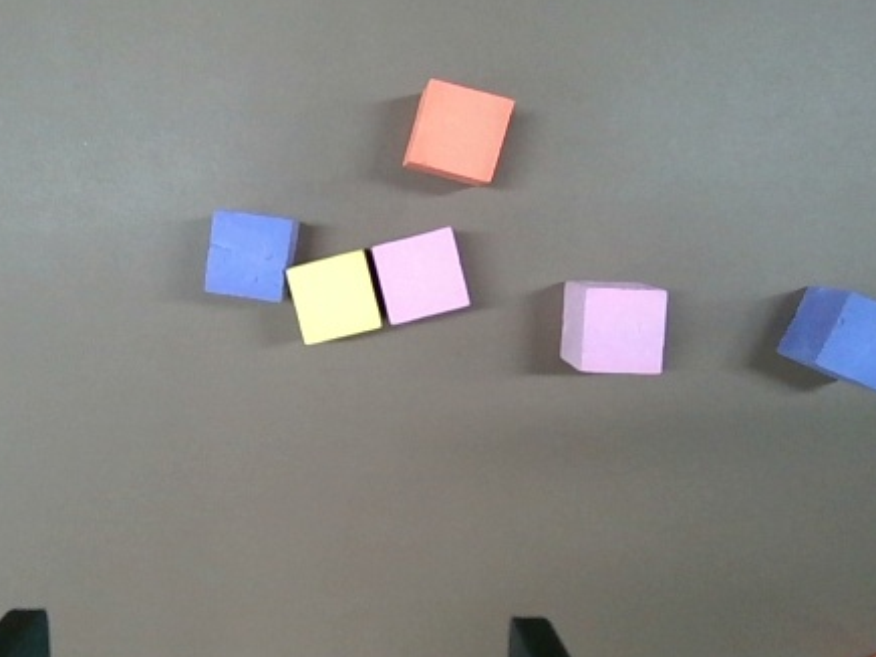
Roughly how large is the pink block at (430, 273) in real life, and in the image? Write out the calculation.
Actual size ≈ 5.9 cm
Opposite edges: (381, 286), (459, 266)
Apparent size = √((459 − 381)² + (286 − 266)²) = 81 px
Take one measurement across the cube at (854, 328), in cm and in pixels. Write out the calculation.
Actual size ≈ 6.0 cm
Opposite edges: (834, 378), (867, 300)
Apparent size = √((867 − 834)² + (378 − 300)²) = 85 px
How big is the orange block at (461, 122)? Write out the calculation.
Actual size ≈ 6.3 cm
Opposite edges: (447, 176), (471, 89)
Apparent size = √((471 − 447)² + (176 − 89)²) = 90 px
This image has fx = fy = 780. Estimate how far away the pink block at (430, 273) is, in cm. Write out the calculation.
Distance from the camera = focal length × actual size / apparent size = 780 × 5.9 / 81 = 56.8 cm
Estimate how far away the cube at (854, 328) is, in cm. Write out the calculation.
Distance from the camera = focal length × actual size / apparent size = 780 × 6.0 / 85 = 55.1 cm
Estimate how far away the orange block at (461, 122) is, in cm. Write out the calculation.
Distance from the camera = focal length × actual size / apparent size = 780 × 6.3 / 90 = 54.6 cm
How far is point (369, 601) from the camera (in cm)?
68.2
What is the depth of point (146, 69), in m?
0.616
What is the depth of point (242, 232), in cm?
57.7
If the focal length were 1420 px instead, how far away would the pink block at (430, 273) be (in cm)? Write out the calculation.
Distance from the camera = focal length × actual size / apparent size = 1420 × 5.9 / 81 = 103.4 cm
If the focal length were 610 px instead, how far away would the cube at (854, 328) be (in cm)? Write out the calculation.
Distance from the camera = focal length × actual size / apparent size = 610 × 6.0 / 85 = 43.1 cm
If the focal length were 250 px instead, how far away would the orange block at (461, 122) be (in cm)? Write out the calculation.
Distance from the camera = focal length × actual size / apparent size = 250 × 6.3 / 90 = 17.5 cm
